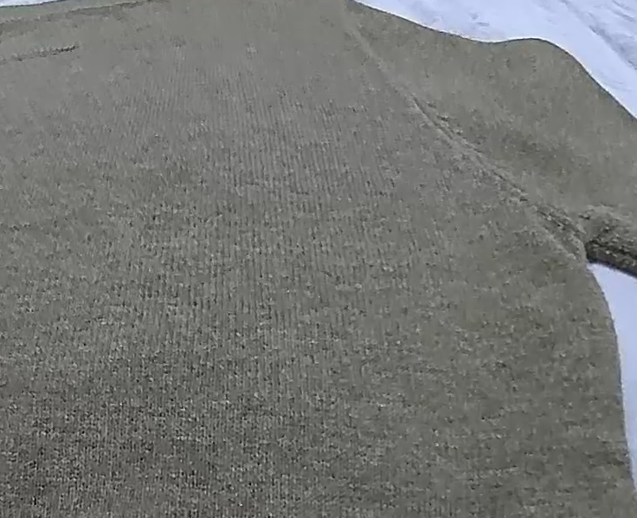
The distance from the camera to the spot at pixel <553, 294> is 14.4 cm.
The distance from the camera to the spot at pixel <602, 64> is 32.2 cm.
The distance from the camera to the spot at pixel <273, 310> is 12.8 cm.
